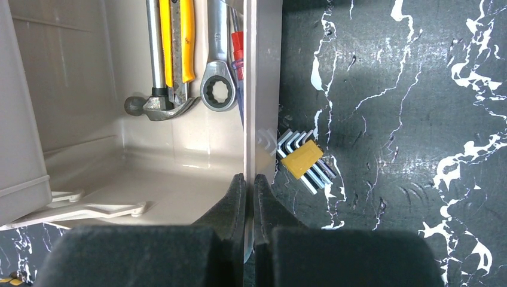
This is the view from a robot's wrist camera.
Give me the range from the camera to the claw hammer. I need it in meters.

0.246

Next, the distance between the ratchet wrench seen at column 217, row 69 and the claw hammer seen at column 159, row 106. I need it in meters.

0.068

